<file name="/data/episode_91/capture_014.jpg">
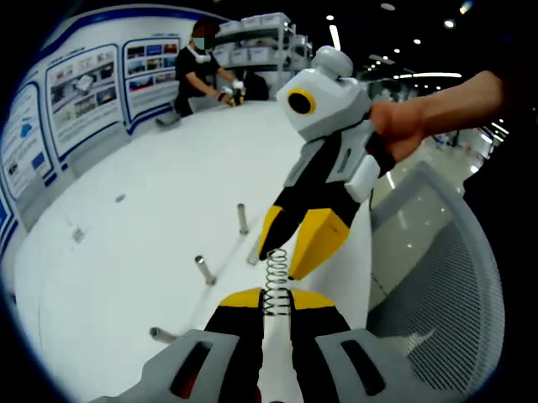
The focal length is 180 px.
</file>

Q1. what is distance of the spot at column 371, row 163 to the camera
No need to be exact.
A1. 4 in

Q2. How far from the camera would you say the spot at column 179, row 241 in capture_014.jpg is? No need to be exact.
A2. 11 in

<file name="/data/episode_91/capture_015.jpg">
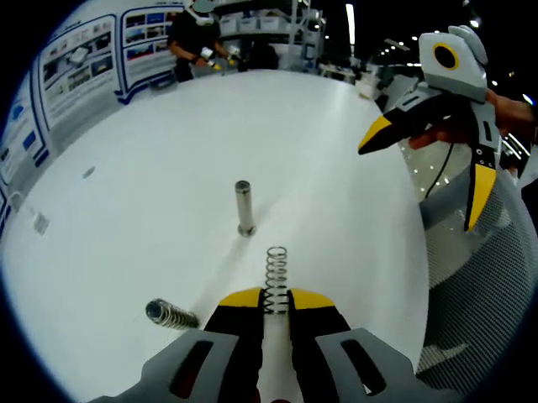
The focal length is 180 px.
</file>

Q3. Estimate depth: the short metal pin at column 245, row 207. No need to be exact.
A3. 5 in

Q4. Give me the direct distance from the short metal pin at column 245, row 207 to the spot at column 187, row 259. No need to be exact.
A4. 3 in

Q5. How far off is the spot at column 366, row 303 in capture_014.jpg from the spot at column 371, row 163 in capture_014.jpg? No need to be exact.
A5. 8 in

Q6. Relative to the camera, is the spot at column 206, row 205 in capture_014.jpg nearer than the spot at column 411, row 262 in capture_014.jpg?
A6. no

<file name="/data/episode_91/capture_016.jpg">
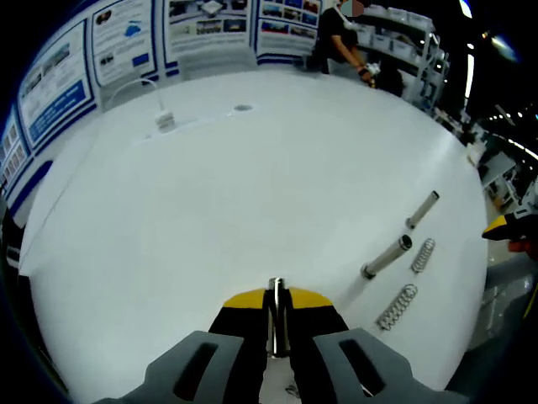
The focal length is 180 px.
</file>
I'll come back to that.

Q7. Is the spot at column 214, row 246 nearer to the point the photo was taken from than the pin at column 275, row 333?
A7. no

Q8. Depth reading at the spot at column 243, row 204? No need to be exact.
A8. 7 in

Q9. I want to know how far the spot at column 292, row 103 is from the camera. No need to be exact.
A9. 16 in

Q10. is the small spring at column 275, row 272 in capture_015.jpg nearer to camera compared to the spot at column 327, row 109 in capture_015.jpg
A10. yes

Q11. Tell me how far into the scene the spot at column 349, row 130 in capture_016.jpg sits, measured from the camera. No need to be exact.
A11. 13 in

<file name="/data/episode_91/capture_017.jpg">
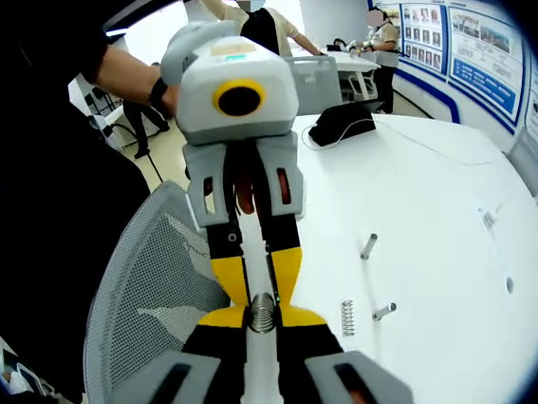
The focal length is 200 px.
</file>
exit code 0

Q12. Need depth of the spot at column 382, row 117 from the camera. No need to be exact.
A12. 24 in

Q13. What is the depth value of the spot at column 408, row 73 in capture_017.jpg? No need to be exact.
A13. 86 in

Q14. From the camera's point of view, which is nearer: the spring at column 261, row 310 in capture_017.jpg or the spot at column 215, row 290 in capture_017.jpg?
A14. the spring at column 261, row 310 in capture_017.jpg

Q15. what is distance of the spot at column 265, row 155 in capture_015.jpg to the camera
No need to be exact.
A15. 10 in

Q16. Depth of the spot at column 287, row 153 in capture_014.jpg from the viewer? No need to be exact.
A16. 21 in

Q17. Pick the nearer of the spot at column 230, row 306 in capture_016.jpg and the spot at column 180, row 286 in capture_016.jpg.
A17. the spot at column 230, row 306 in capture_016.jpg

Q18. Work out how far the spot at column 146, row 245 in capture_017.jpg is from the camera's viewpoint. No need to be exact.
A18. 9 in

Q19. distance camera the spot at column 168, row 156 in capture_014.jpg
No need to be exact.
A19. 21 in

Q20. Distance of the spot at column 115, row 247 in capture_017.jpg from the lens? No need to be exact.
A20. 8 in

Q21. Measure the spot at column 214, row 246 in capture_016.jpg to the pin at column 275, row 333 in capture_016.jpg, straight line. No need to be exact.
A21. 4 in

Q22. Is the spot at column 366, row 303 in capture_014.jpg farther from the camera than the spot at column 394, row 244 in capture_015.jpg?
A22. yes

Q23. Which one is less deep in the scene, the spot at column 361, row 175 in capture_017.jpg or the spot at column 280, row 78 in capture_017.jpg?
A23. the spot at column 280, row 78 in capture_017.jpg

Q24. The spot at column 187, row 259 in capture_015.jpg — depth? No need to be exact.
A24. 6 in

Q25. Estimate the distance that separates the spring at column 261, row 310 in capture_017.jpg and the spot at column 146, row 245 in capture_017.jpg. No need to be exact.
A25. 8 in

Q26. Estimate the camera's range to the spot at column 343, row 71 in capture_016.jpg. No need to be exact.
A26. 41 in

